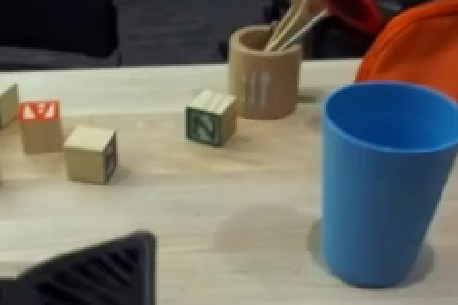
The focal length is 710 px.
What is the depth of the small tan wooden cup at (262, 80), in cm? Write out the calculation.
Actual size ≈ 8.1 cm
Edges: (260, 119), (267, 26)
Size in the image = √((267 - 260)² + (119 - 26)²) = 93 px
Depth = focal length · actual size / size in the image = 710 · 8.1 / 93 = 61.8 cm
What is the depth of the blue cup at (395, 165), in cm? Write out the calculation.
Actual size ≈ 11.6 cm
Edges: (395, 82), (395, 282)
Size in the image = 282 - 82 = 200 px
Depth = focal length · actual size / size in the image = 710 · 11.6 / 200 = 41.2 cm
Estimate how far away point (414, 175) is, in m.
0.362
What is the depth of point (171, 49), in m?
2.743
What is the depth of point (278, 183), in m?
0.511
